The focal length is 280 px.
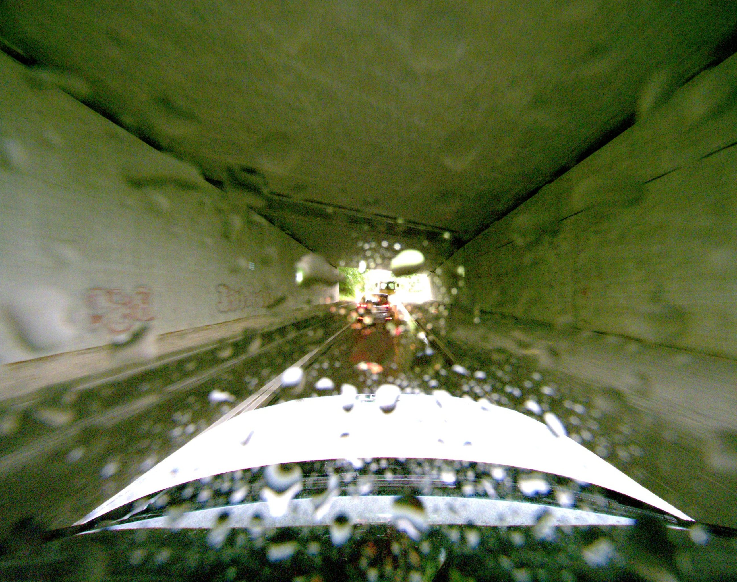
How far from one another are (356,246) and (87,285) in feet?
67.6

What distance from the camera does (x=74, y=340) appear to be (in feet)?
22.1

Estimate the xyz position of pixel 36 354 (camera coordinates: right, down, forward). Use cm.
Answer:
(-737, 140, 603)

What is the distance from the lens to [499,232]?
1589 cm

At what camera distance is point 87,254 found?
23.2 feet

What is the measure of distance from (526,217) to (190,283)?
519 inches

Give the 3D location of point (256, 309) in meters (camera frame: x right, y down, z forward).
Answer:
(-6.71, 1.15, 15.72)

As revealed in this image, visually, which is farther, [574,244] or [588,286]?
[574,244]

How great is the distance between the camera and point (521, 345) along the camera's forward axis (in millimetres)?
6812

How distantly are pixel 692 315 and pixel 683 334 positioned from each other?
0.43m

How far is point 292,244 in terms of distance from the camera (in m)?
21.8

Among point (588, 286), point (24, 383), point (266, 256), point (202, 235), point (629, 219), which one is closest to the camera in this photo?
point (24, 383)

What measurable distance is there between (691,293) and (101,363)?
1240 centimetres

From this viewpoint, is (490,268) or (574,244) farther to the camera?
(490,268)

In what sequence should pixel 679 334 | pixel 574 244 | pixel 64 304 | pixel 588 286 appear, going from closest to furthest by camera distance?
pixel 679 334, pixel 64 304, pixel 588 286, pixel 574 244

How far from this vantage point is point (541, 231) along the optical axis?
11451 mm

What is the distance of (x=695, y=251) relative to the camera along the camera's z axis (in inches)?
222

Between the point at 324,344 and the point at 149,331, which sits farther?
the point at 149,331

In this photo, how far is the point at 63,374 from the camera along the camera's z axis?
501 centimetres

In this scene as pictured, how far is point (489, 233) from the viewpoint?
57.2ft

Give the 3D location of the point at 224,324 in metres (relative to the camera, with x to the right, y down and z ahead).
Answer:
(-6.55, 1.53, 12.13)

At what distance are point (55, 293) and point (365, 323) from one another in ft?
28.6

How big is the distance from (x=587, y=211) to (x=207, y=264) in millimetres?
14218
